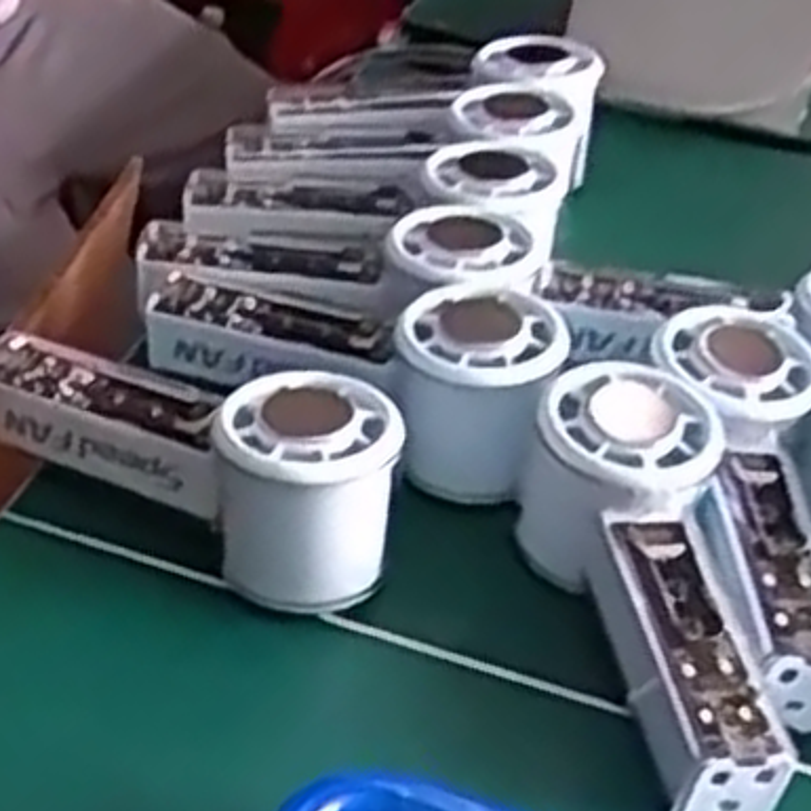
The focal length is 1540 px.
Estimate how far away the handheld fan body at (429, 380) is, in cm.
56.5
